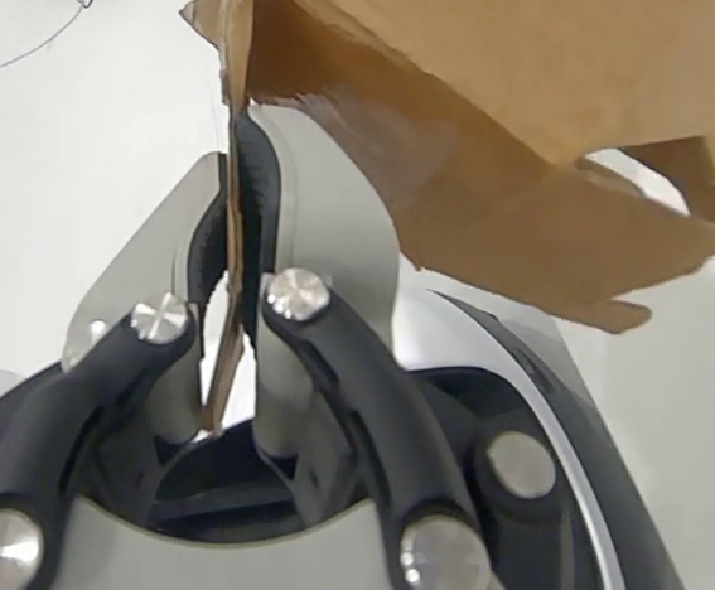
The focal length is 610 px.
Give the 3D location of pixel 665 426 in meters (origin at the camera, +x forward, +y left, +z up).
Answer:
(0.302, -0.126, -0.051)

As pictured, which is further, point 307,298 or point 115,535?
point 307,298

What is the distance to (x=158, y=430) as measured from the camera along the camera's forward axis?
0.280ft

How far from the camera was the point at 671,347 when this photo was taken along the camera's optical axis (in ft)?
1.00

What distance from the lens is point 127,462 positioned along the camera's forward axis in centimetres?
8.1

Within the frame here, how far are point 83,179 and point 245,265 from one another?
6.041 ft

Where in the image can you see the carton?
(474, 14)

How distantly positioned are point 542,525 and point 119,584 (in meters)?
0.04

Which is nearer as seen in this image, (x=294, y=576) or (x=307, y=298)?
(x=294, y=576)

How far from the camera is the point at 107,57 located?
6.098ft

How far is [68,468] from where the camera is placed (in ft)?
0.23

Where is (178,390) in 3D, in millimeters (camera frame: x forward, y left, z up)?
(86, 24, -13)

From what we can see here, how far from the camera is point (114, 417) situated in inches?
3.03

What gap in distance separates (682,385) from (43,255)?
1813 millimetres

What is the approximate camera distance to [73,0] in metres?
2.13

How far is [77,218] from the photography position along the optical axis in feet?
5.57
